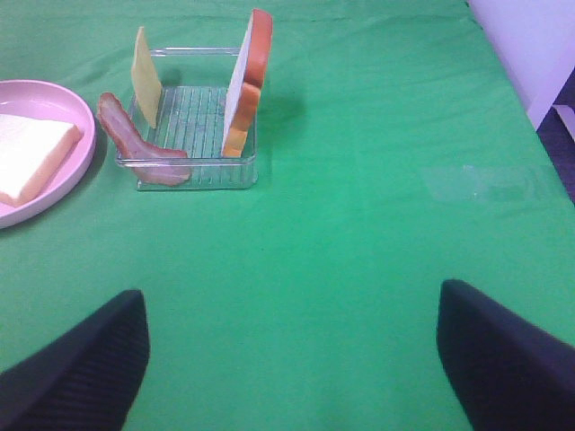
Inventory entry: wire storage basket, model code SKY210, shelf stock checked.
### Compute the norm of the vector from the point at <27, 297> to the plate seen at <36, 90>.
25.9 centimetres

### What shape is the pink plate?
The pink plate looks round.

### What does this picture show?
A green surface holds a wire basket with a few colorful items in it, next to a pink plate with a pale item on it, while two dark gripper fingers show at the bottom.

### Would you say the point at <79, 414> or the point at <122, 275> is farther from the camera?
the point at <122, 275>

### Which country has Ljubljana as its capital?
Slovenia

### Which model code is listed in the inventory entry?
The listed model code is SKY210.

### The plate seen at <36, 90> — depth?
52.0 centimetres

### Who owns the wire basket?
The photo can't show who owns the wire basket.

